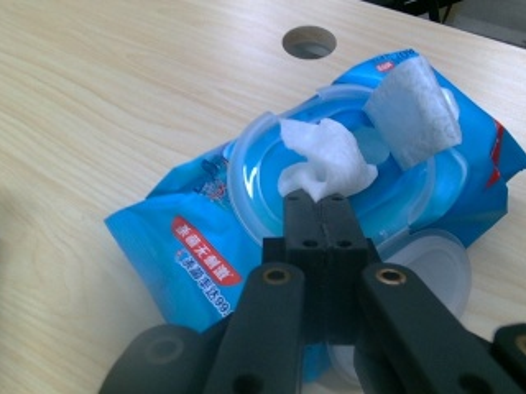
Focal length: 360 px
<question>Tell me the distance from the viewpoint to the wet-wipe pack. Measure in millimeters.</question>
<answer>186</answer>
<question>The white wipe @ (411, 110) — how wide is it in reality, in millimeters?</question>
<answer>33</answer>
